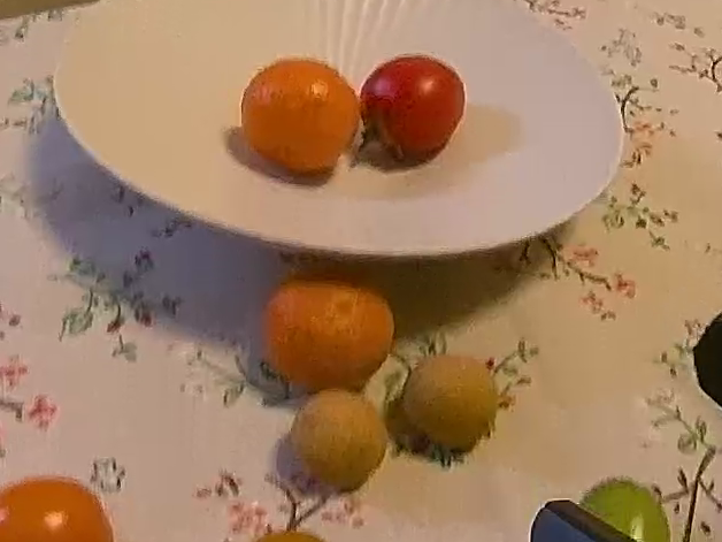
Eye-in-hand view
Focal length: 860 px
In terms of the image's left and right, which way does the white plate at (158, 66) go to reach the big round red tomato at (413, 101)? Answer: right
Quick one: the big round red tomato at (413, 101) narrower than 6 centimetres? Write 1 for yes and 0 for no. Answer: 1
In the photo, is the orange fruit at (298, 112) further right or further left than the big round red tomato at (413, 101)? Answer: left
Is the orange fruit at (298, 112) under 2 centimetres wide? Write 1 for yes and 0 for no. Answer: 0
